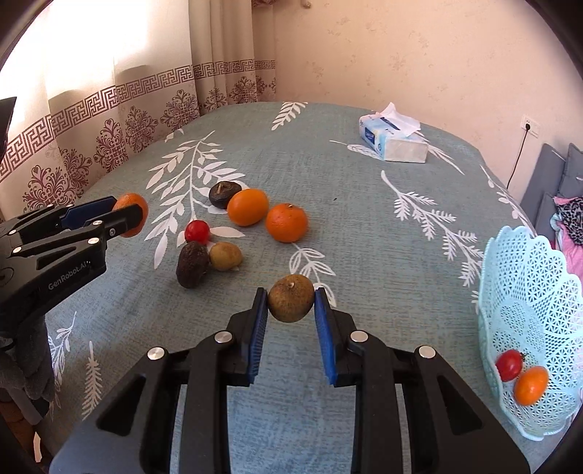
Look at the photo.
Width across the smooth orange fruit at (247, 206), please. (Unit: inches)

1.7 in.

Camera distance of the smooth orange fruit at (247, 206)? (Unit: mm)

221 mm.

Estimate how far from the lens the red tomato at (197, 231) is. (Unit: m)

0.204 m.

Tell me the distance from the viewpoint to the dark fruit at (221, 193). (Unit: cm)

24.7 cm.

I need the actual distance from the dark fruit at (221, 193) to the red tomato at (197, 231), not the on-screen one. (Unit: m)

0.063 m.

